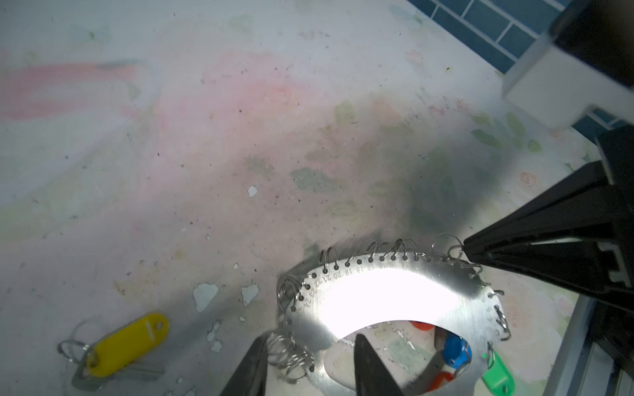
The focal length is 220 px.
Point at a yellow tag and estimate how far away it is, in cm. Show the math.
Location: (124, 345)
Edge pixels: (118, 329), (136, 359)
Apparent span = √((136 − 118)² + (359 − 329)²) = 35 px
Real span ≈ 2.3 cm
Depth = focal length × real span / apparent span = 220 × 2.3 / 35 = 14.5 cm
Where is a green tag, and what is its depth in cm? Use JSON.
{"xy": [498, 378], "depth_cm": 18.7}
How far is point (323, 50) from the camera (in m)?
0.351
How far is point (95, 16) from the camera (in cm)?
29.0
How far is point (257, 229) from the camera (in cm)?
21.0
